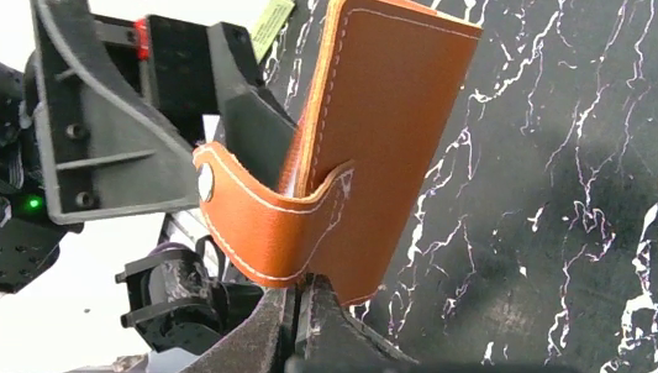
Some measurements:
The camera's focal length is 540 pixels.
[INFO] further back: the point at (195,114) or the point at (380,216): The point at (195,114).
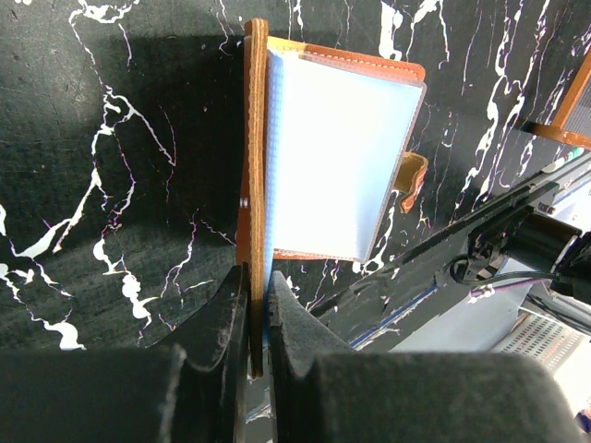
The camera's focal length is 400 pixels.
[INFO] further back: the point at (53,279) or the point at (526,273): The point at (526,273).
